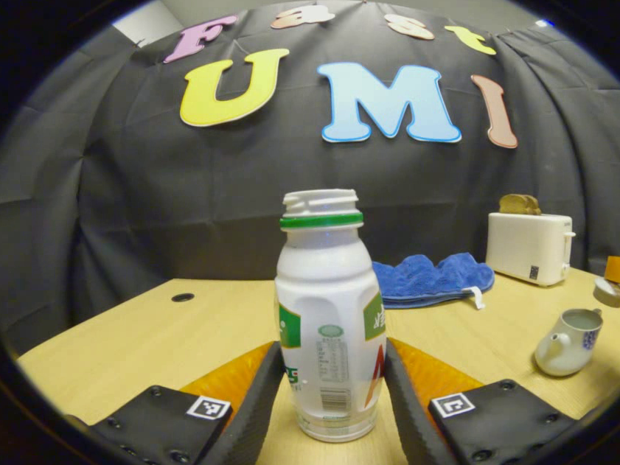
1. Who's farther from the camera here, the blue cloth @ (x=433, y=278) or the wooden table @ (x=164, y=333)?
the blue cloth
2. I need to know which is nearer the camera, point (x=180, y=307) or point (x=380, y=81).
point (x=180, y=307)
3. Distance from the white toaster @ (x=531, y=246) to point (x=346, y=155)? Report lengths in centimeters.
51.4cm
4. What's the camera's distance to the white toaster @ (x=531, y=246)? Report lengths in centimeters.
34.4cm
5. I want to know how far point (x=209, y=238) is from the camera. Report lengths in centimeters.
61.4cm
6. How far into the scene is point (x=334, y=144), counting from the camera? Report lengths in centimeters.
55.5cm
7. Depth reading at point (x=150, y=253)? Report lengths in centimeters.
64.6cm
